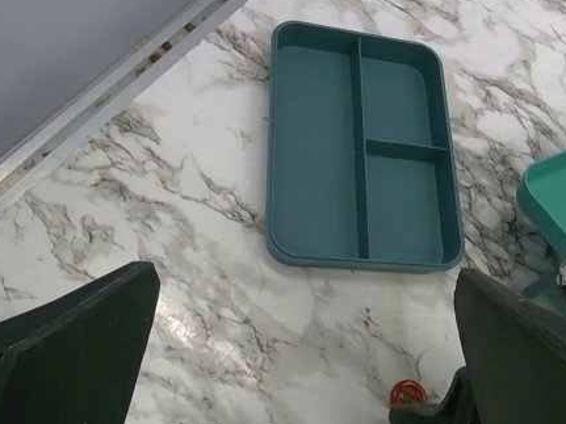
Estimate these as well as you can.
does the tool need to go right to center on the small orange-red disc
Return a boolean.
Answer:
True
How far do the fingertips need to slide left or right to match up with the tray located at <361, 172>? [inches]
Answer:
1.5 to the right
Quick check: fingertips to the tray located at <361, 172>, along the approach axis, how far? [inches] Digits only.
Answer:
8.6
Along the approach direction, how far is the small orange-red disc past the fingertips? [inches] Digits only.
Answer:
2.3
